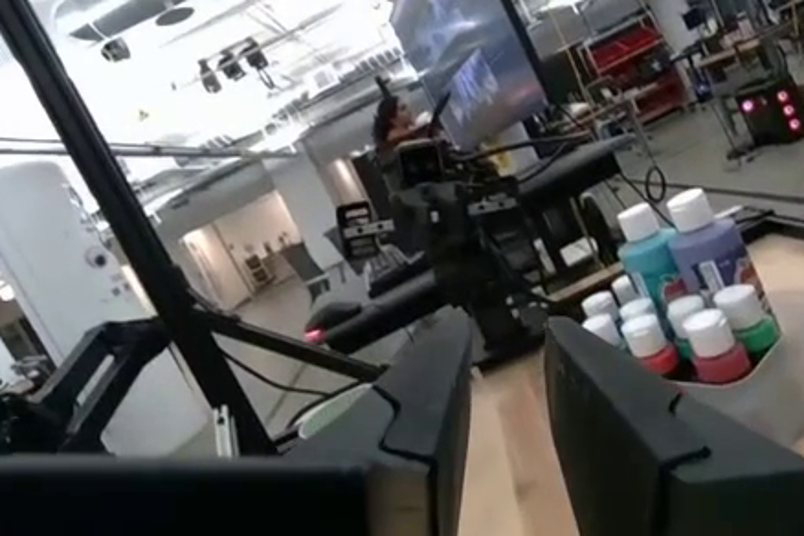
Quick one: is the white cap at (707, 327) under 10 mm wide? No
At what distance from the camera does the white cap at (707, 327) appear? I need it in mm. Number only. 379
